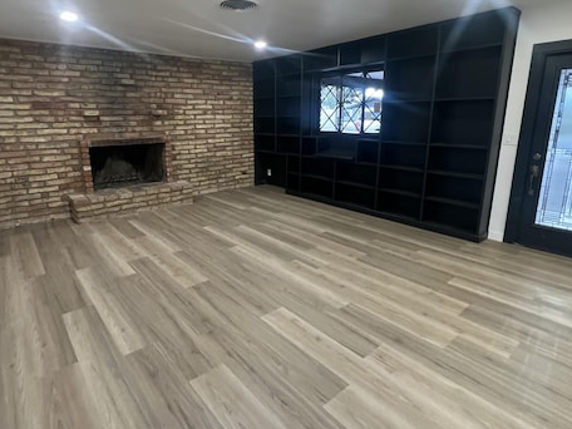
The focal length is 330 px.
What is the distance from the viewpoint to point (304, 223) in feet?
13.8

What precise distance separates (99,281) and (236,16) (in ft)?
8.99

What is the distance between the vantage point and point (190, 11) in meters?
2.88

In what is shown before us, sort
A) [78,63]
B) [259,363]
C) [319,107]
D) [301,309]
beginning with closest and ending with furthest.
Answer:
[259,363], [301,309], [78,63], [319,107]

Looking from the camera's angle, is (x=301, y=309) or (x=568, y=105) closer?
(x=301, y=309)

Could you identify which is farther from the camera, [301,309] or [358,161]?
[358,161]

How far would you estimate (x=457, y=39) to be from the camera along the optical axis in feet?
11.3

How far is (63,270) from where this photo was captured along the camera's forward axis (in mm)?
2830

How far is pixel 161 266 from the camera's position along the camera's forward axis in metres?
2.94

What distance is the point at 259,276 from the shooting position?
283 cm

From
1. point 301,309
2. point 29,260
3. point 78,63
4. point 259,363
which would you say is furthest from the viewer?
point 78,63

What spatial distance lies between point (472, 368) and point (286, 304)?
1.15 meters

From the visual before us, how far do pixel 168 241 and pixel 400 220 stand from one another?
2.82 m

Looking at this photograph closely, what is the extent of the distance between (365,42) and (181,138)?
3064mm

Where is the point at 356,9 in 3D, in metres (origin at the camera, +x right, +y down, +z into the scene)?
(0.65, -1.91, 2.99)

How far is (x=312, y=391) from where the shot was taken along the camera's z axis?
1727 millimetres

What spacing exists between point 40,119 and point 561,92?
559cm

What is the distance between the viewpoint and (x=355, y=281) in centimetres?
280

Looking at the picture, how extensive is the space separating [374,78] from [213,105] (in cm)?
266

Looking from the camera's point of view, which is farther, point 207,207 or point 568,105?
point 207,207

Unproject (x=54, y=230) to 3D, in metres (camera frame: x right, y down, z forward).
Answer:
(-2.80, 0.18, 3.80)

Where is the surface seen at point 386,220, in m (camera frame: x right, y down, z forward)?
(1.29, 0.05, 4.41)

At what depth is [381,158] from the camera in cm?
441
